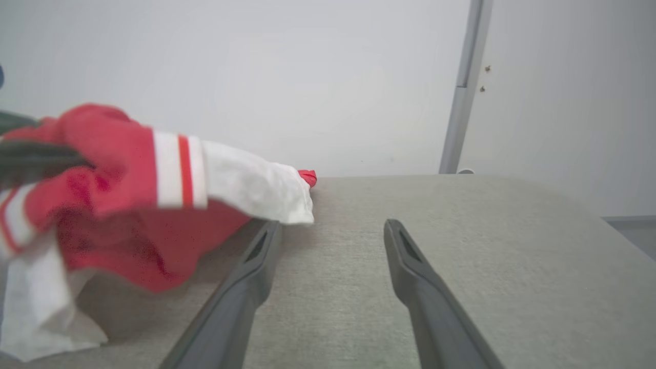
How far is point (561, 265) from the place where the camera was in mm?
209

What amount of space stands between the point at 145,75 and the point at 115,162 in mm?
458

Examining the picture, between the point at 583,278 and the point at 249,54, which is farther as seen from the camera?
the point at 249,54

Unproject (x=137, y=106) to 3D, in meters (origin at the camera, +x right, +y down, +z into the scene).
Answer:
(-0.359, -0.147, 0.473)

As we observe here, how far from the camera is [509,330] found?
16.3 cm

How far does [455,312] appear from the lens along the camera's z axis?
0.065 m

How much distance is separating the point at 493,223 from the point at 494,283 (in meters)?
0.082

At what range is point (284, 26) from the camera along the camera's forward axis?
0.412 m

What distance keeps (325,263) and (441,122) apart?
39.2 centimetres

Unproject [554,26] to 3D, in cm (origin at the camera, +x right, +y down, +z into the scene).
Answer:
(41.4, -28.3, 43.4)

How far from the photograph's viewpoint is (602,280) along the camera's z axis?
19.6 centimetres

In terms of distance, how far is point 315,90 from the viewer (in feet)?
1.502

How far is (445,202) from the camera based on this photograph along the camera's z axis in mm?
287

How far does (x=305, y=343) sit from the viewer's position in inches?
6.44

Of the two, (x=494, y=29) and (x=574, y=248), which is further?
(x=494, y=29)

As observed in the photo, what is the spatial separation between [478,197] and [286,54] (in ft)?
1.208

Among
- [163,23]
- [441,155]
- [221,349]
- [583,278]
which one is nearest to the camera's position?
[221,349]

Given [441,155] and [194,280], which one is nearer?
[194,280]

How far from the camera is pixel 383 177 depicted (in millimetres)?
345

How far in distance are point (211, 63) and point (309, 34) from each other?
17.7cm

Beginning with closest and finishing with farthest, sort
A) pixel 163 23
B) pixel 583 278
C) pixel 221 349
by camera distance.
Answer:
pixel 221 349 < pixel 583 278 < pixel 163 23

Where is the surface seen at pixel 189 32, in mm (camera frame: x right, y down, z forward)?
(-228, -252, 415)

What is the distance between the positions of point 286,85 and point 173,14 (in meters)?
0.211
